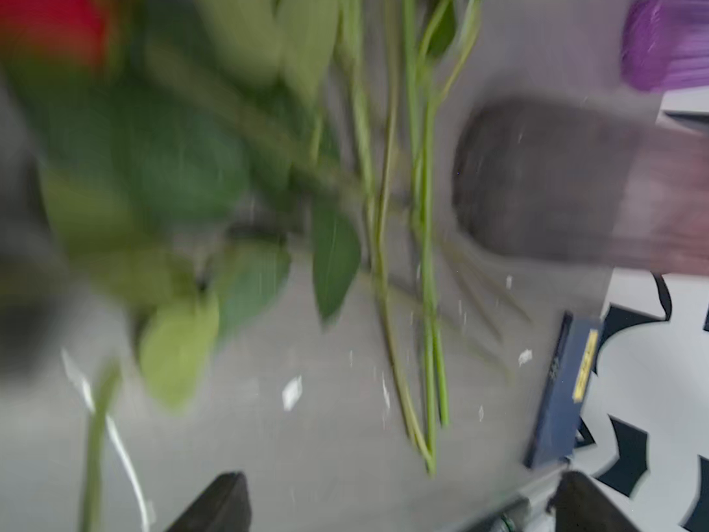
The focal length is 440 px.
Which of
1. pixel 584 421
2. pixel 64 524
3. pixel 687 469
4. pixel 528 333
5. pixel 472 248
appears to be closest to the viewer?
pixel 64 524

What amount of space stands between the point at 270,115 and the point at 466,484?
0.367 meters

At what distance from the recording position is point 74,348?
0.145 meters

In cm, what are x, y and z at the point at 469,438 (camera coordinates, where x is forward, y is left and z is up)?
(38.5, -10.5, -14.3)

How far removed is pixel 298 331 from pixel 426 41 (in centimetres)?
14.4

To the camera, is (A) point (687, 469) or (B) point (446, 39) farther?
(A) point (687, 469)

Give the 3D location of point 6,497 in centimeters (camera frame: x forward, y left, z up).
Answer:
(14.3, 10.3, -6.4)

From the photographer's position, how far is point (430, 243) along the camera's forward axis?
0.882 ft

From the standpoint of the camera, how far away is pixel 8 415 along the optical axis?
0.138m

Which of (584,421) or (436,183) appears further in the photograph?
(584,421)

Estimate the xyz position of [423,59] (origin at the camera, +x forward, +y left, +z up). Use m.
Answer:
(0.210, -0.035, 0.096)

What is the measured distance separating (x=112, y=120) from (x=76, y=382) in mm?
78

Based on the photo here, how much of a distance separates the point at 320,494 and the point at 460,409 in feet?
0.497

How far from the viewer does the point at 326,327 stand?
0.222 meters

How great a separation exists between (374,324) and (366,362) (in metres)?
0.021

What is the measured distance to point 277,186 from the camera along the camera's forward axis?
0.584 ft

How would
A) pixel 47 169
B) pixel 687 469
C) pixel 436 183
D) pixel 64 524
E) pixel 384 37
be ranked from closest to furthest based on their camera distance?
pixel 47 169, pixel 64 524, pixel 384 37, pixel 436 183, pixel 687 469

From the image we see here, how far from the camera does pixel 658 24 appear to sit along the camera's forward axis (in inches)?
16.43

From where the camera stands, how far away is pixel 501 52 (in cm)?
28.0

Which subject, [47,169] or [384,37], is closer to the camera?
[47,169]

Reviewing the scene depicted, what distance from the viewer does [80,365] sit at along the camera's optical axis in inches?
5.82

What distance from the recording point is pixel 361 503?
28.4 centimetres

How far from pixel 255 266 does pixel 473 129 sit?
0.553ft
